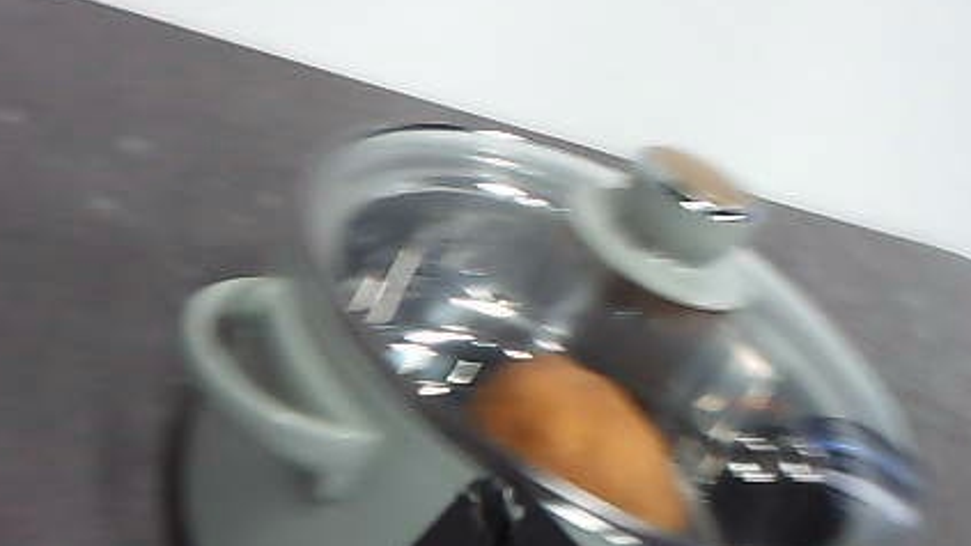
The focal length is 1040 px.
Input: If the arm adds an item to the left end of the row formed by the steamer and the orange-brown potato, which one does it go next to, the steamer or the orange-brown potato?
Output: the steamer
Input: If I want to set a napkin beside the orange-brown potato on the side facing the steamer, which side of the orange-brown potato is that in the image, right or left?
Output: left
